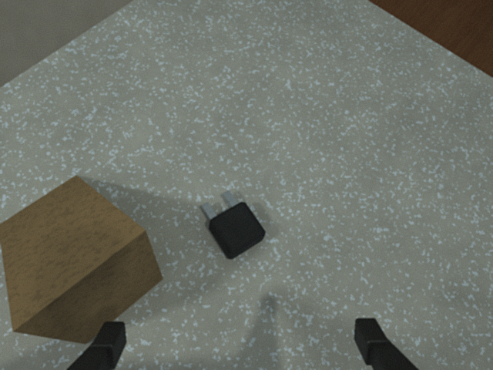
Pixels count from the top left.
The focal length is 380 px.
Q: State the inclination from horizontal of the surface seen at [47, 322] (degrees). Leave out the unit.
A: 90
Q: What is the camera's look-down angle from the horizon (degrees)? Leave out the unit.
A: 64
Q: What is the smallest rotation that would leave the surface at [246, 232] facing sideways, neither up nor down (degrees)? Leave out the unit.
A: 90
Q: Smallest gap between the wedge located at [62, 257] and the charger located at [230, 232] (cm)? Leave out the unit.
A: 5.3
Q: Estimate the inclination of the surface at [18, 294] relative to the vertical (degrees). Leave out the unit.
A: 44
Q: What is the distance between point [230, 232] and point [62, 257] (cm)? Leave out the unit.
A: 13.4
